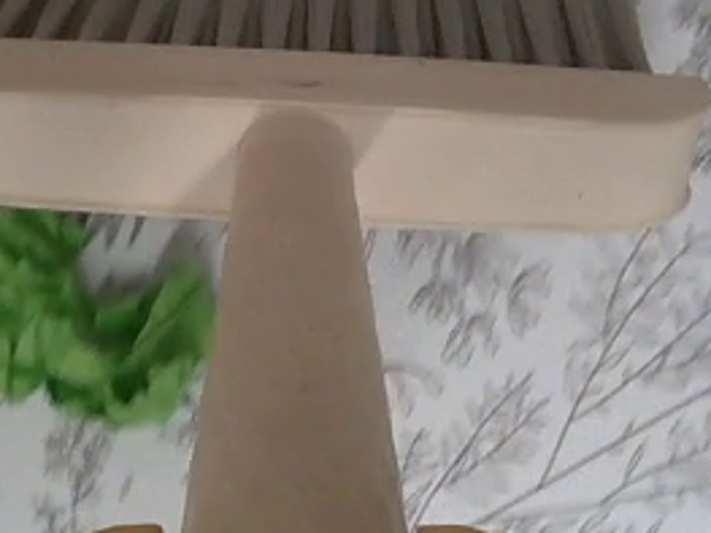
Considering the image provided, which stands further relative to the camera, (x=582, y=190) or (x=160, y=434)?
(x=160, y=434)

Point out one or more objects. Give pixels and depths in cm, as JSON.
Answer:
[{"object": "small brush", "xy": [290, 109], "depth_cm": 18.4}]

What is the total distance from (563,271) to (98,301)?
11.3 centimetres

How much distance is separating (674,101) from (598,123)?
0.016 meters

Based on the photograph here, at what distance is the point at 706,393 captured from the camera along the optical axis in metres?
0.243

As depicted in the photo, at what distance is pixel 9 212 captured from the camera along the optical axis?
0.792 ft

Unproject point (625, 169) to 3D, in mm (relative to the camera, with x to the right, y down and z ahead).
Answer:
(48, -18, 193)

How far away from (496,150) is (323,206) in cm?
4.8

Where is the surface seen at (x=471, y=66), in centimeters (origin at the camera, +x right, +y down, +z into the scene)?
(2.1, -3.7, 19.4)

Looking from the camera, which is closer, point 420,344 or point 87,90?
point 87,90

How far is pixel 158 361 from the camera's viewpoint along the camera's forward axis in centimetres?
24.2

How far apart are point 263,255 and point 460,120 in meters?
0.060

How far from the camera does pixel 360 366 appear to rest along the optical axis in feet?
0.397

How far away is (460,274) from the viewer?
9.87 inches

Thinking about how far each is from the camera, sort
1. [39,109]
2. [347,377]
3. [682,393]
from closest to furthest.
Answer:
1. [347,377]
2. [39,109]
3. [682,393]

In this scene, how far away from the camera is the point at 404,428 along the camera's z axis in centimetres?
25.2

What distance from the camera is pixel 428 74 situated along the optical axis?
19.1 centimetres

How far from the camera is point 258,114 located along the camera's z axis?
185 millimetres
